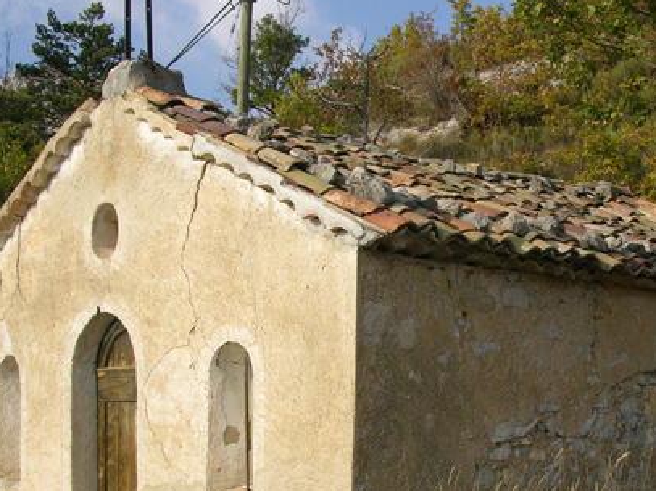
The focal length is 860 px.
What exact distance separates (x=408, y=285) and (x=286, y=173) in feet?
3.79

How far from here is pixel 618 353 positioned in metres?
7.29

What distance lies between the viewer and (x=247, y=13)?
43.8 ft

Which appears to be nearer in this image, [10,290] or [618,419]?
[618,419]

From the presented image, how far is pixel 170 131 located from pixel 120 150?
2.50ft

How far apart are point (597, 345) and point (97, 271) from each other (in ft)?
14.1

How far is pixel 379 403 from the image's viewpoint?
5568 millimetres

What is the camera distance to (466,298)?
6.21m

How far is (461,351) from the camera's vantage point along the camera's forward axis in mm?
6123

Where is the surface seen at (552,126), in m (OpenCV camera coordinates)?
(5.07, -2.71, 19.32)

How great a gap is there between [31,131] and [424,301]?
1835 cm

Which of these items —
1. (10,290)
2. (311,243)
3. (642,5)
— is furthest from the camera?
(642,5)

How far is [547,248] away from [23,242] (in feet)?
16.2

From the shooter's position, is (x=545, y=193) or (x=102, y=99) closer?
(x=102, y=99)

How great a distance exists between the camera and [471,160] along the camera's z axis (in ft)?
69.5

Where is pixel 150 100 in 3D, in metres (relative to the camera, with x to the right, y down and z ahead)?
(-1.43, -1.17, 7.29)

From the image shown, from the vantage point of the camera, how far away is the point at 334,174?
6245 millimetres

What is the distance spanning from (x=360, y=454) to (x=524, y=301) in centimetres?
199

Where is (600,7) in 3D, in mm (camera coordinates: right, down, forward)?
(3199, -2804, 10035)

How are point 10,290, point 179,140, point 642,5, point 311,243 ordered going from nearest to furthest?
1. point 311,243
2. point 179,140
3. point 10,290
4. point 642,5

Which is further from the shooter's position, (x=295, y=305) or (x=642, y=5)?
(x=642, y=5)

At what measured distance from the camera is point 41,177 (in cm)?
816

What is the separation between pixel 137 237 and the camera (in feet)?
23.5
